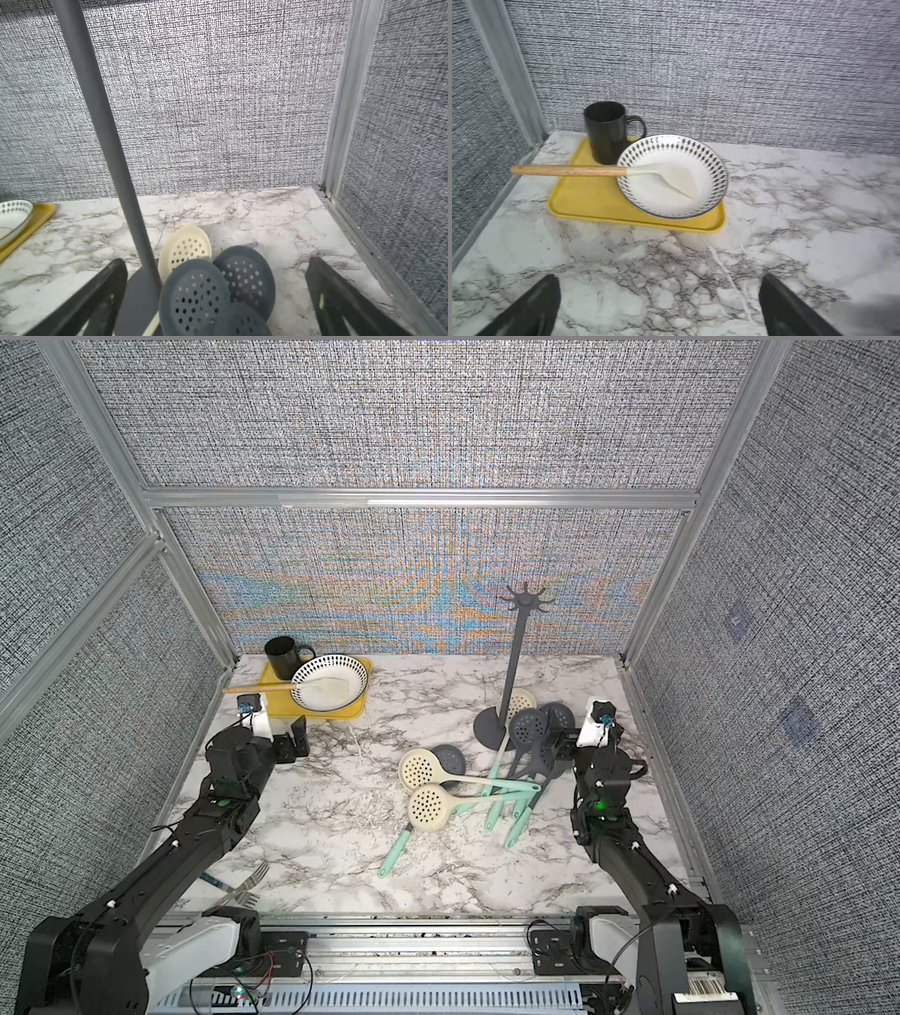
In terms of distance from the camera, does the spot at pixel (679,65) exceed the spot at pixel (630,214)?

Yes

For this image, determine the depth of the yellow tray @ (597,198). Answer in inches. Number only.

13.7

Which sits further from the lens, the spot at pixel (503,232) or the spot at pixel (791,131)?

spot at pixel (791,131)

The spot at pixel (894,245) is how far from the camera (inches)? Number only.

14.6

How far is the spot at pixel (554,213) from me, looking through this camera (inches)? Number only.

12.3

